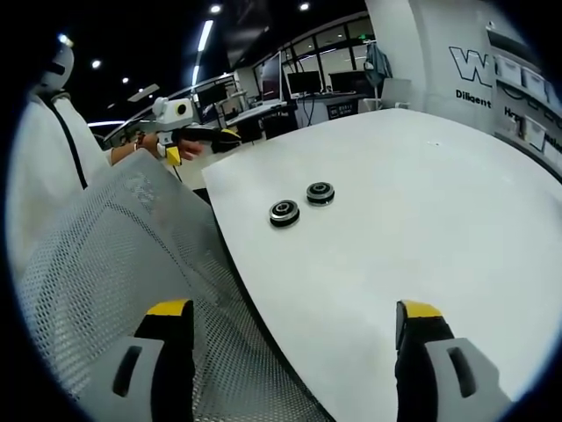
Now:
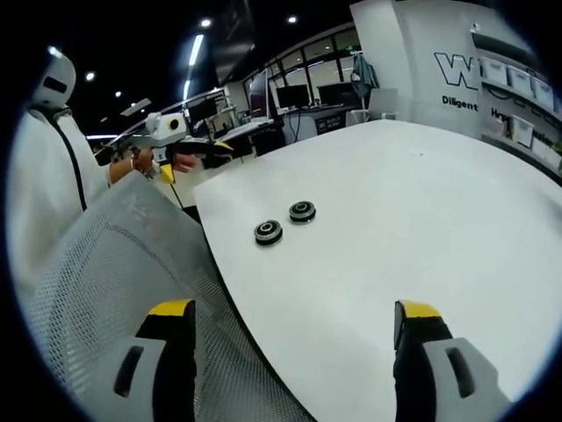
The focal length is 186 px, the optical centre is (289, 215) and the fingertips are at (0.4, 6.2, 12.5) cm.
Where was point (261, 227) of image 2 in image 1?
[276, 207]
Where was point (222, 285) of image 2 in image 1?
[232, 268]
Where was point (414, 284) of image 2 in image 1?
[424, 278]
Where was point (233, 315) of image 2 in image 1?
[243, 301]
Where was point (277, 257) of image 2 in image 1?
[293, 239]
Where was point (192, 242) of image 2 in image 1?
[200, 224]
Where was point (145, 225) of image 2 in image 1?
[150, 208]
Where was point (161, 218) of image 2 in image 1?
[168, 201]
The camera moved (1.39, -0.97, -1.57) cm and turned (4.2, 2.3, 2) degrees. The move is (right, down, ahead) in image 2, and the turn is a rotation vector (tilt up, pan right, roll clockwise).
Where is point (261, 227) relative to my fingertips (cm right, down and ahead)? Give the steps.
In image 1: (276, 207)
Lens distortion: small
Corrected for the turn = (276, 207) rotated by (-4.2, -2.3, -2) degrees = (268, 221)
Parallax in x = 268 - 261 = 7 px, too small to triangulate
Estimated depth: about 28.4 cm
Right of the camera = (x - centre x) * depth / focal length = (261 - 289) * 28.4 / 186 = -4.3 cm
Down from the camera = (y - centre y) * depth / focal length = (227 - 215) * 28.4 / 186 = 1.8 cm
From the fingertips = (right, down, depth) - fingertips = (-4.3, 1.8, 28.4) - (0.4, 6.2, 12.5) = (-4.7, -4.4, 15.9) cm
Would closing now pinch that exact spot? no
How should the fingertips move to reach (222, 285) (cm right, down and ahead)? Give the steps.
In image 1: (232, 268)
Lens distortion: small
Corrected for the turn = (232, 268) rotated by (-4.2, -2.3, -2) degrees = (224, 286)
Parallax in x = 224 - 222 = 2 px, too small to triangulate
Estimated depth: about 25.5 cm
Right of the camera: about -10.1 cm
Down from the camera: about 10.5 cm
From the fingertips = (right, down, depth) - fingertips = (-10.1, 10.5, 25.5) - (0.4, 6.2, 12.5) = (-10.5, 4.3, 13.0) cm
Would closing now pinch that exact spot? no
